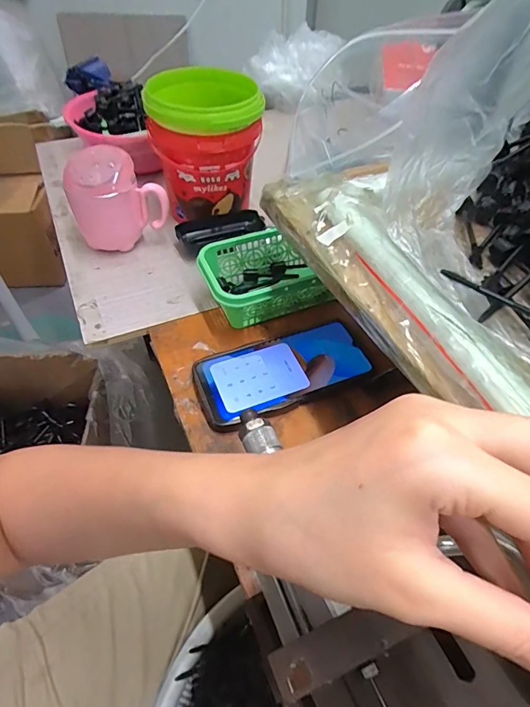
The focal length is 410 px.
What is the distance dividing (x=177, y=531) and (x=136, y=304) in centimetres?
33.6

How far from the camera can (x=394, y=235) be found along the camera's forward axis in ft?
0.866

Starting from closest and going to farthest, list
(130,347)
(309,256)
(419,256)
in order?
(419,256) → (309,256) → (130,347)

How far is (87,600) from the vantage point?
400 mm

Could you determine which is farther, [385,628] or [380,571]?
[385,628]

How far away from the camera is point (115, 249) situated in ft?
1.679

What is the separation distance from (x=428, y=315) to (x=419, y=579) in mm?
163

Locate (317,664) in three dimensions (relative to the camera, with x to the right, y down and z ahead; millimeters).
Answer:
(23, 137, 182)

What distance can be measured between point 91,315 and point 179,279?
0.348 feet

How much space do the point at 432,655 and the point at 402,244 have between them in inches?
9.36

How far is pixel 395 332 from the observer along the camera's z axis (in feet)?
0.836

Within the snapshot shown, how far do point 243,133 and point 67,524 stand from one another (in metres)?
0.421

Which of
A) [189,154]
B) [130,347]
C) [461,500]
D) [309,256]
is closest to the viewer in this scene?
[461,500]

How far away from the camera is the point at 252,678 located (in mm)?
401

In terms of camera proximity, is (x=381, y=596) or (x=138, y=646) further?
(x=138, y=646)

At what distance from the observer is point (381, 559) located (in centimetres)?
12.2

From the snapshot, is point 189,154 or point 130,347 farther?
point 130,347

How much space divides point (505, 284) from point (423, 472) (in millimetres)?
200

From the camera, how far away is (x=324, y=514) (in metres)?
0.129

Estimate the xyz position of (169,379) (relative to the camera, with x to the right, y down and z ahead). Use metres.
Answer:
(-0.092, 0.025, 0.396)

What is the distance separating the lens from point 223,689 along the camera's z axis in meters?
0.401

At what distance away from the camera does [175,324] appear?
17.49 inches

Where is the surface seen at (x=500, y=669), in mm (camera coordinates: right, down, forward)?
(124, 167, 218)
